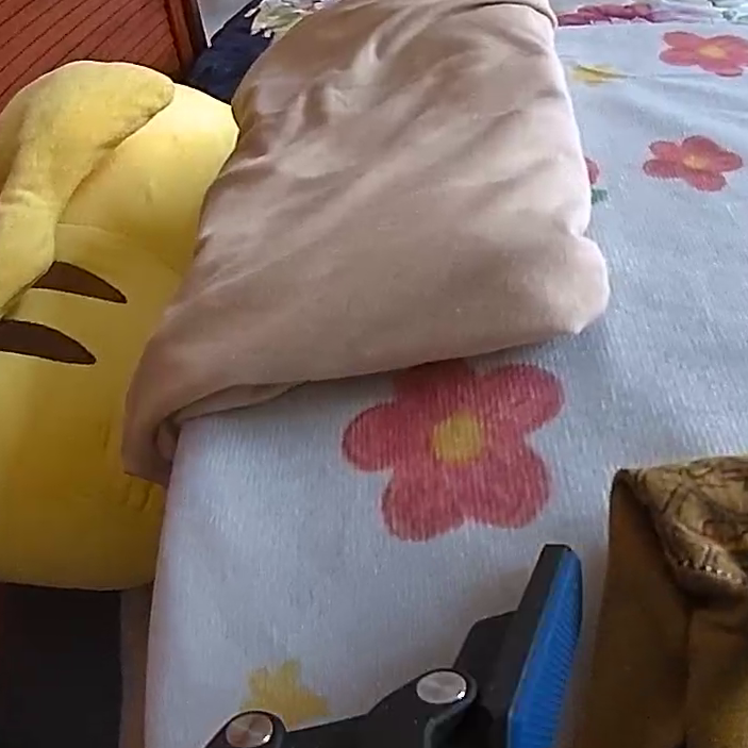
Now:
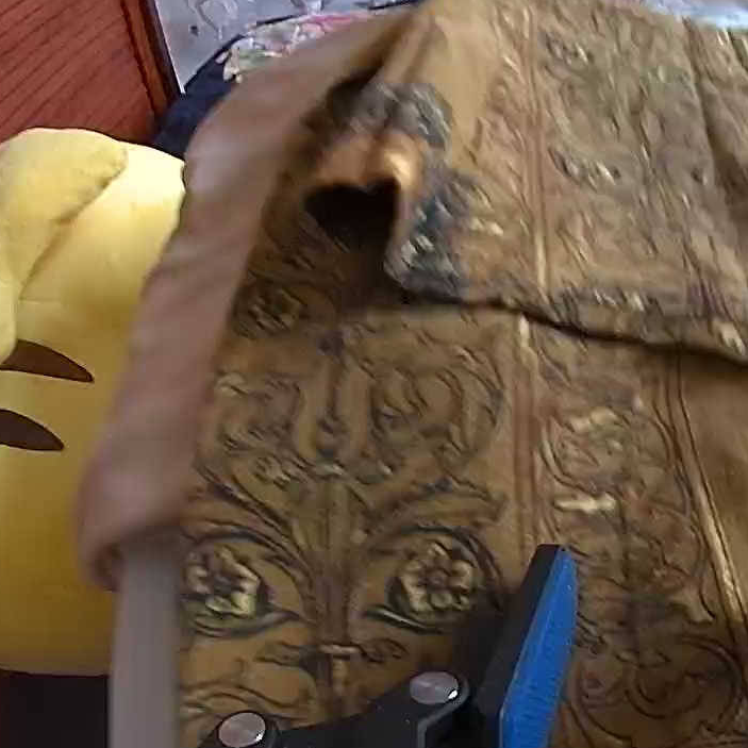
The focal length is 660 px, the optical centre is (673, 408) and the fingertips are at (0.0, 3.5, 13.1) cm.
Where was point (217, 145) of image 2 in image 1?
[279, 75]
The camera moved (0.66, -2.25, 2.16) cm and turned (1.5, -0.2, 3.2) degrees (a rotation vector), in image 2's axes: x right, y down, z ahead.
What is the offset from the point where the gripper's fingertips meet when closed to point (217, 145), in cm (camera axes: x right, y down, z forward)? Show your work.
Same point in image 1: (279, 75)
Lens distortion: too large to triangulate
Depth ≈ 21.3 cm
Right of the camera ≈ -19.3 cm
Down from the camera ≈ -11.2 cm
Offset = (right, down, depth) - fingertips = (-19.3, -11.2, 21.3) - (0.0, 3.5, 13.1) = (-19.3, -14.7, 8.2) cm
Between the fingers? no
